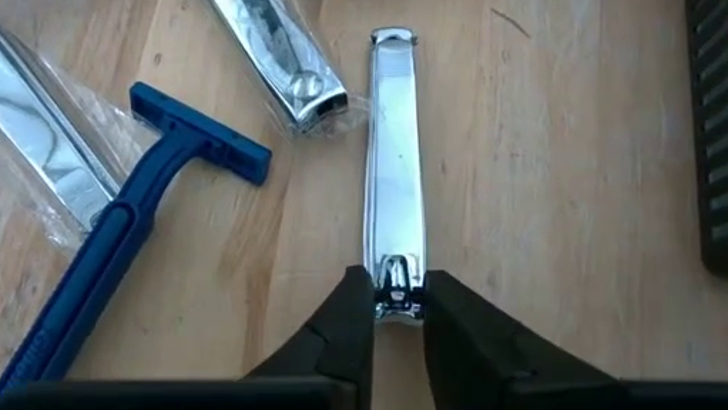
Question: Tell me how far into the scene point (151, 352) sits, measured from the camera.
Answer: I'd estimate 107 millimeters.

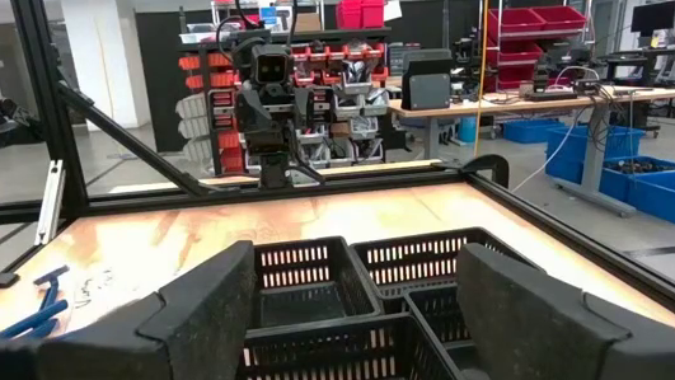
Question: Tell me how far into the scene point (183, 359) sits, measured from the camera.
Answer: I'd estimate 62 millimeters.

